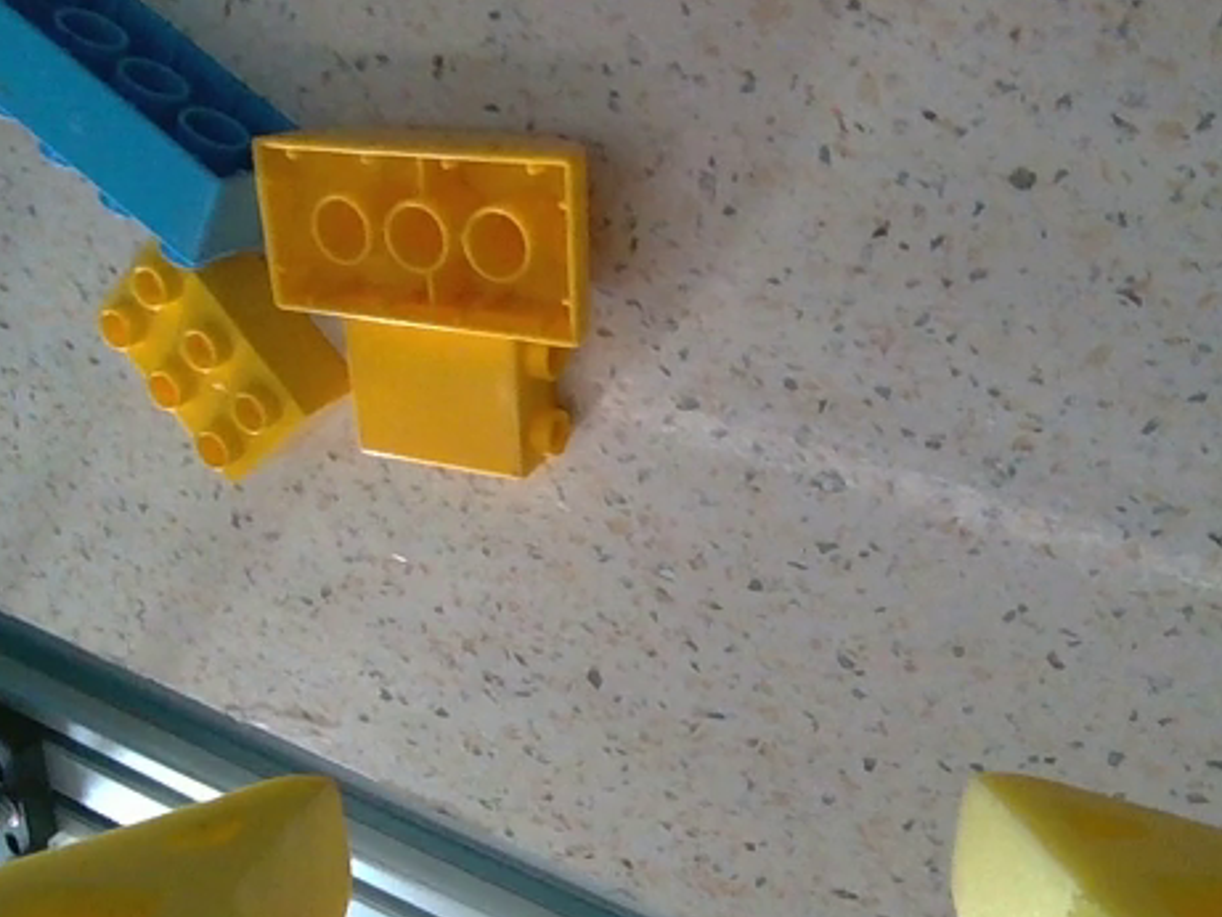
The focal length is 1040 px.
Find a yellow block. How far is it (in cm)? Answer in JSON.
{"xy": [457, 401], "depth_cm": 19.8}
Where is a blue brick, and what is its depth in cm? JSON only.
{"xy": [112, 99], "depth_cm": 18.2}
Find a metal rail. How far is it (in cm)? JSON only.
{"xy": [181, 764], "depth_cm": 31.5}
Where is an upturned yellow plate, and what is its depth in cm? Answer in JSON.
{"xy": [422, 234], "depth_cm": 18.1}
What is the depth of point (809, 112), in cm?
16.8
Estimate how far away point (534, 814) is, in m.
0.26
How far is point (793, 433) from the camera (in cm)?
19.1
